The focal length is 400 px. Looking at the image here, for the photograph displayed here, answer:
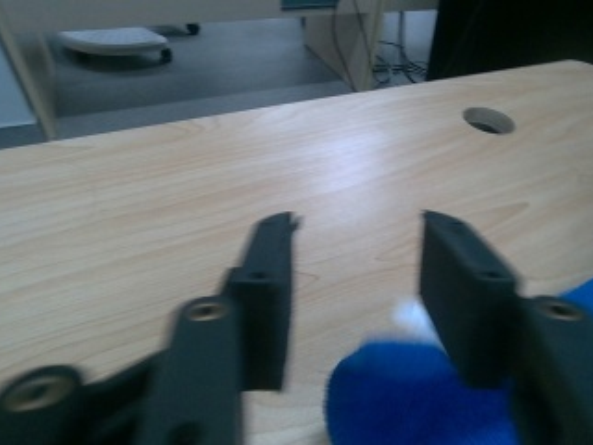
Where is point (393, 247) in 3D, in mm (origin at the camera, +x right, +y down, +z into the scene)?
(60, 15, 244)

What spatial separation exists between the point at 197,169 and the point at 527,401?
0.256 metres

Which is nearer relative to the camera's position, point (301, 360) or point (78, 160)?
point (301, 360)

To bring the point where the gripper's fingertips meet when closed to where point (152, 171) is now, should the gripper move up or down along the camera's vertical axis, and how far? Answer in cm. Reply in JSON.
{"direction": "up", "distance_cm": 4.3}

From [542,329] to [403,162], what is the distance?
0.849 ft

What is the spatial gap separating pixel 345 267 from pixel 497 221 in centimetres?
11.7

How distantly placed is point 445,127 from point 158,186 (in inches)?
9.69

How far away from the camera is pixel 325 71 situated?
5.858ft

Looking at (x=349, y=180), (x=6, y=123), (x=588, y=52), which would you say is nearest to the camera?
(x=349, y=180)

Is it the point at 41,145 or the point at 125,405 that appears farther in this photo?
the point at 41,145

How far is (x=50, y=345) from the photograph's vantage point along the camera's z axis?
0.189m

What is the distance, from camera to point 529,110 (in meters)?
0.388

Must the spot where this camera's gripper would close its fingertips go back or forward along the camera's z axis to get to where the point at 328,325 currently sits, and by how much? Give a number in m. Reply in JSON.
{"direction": "forward", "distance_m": 0.090}

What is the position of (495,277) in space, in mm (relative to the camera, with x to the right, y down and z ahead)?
(38, 10, 74)

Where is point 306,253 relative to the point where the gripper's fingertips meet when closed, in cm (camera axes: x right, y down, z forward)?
(-0.9, 1.0, 12.4)

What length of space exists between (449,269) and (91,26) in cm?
137.4

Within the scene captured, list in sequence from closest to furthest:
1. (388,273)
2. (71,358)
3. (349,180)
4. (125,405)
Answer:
(125,405)
(71,358)
(388,273)
(349,180)

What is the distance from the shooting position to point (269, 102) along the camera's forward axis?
1540 millimetres

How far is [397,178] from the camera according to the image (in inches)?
11.54

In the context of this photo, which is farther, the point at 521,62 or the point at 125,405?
the point at 521,62

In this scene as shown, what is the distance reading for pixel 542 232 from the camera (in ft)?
0.853

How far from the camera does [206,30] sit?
6.573ft

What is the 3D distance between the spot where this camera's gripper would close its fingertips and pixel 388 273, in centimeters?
12.3

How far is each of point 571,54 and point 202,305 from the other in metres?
1.463

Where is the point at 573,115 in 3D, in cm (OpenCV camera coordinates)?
(27.7, -10.7, 38.6)

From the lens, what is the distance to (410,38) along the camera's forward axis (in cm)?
185.9

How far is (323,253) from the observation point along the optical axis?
23.8 centimetres
